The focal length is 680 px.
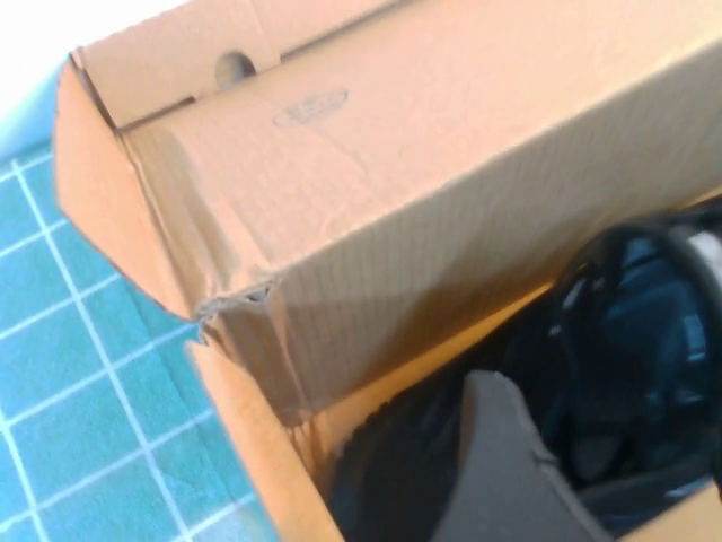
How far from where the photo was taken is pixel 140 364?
31.1cm

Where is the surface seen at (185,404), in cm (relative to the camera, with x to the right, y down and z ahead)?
(-7.5, 5.5, 30.1)

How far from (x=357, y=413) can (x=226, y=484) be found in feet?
0.203

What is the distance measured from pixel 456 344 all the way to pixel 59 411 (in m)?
0.179

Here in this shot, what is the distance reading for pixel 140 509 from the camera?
11.18 inches

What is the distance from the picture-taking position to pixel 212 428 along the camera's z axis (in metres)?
0.296

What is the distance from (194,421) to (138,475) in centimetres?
3.1

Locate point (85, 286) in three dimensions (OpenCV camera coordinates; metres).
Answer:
(-0.131, 0.003, 0.330)

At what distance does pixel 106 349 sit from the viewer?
1.034 ft

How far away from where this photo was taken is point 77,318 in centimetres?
32.3

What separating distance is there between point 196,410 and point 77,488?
5.7cm

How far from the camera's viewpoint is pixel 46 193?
353 mm

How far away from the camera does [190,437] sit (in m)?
0.295

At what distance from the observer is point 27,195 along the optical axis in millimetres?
354
